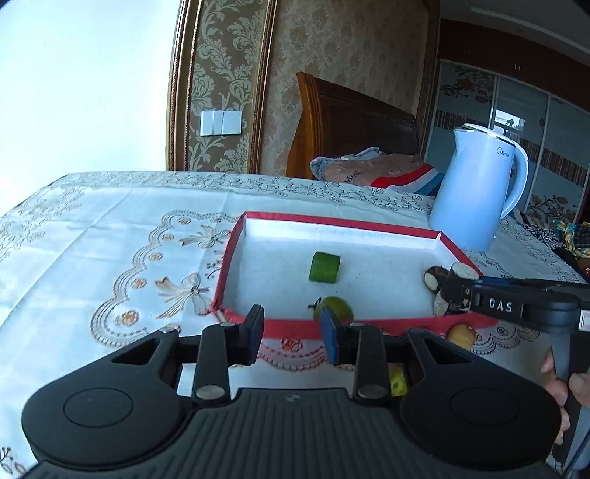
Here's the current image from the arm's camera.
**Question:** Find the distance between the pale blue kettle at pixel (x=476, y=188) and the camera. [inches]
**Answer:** 16.6 inches

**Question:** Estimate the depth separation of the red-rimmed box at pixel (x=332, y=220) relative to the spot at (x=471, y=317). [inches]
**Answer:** 5.9 inches

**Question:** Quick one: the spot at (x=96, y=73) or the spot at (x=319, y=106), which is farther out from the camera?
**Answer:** The spot at (x=319, y=106)

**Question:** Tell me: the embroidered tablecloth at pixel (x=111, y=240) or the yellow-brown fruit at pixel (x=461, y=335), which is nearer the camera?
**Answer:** The yellow-brown fruit

